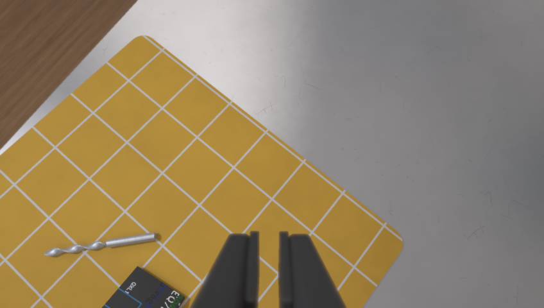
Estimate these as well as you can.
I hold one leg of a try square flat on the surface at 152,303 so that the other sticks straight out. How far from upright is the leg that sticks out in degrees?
25°.
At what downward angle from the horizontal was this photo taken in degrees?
72°.
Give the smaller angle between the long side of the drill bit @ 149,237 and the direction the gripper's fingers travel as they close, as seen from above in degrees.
10°.
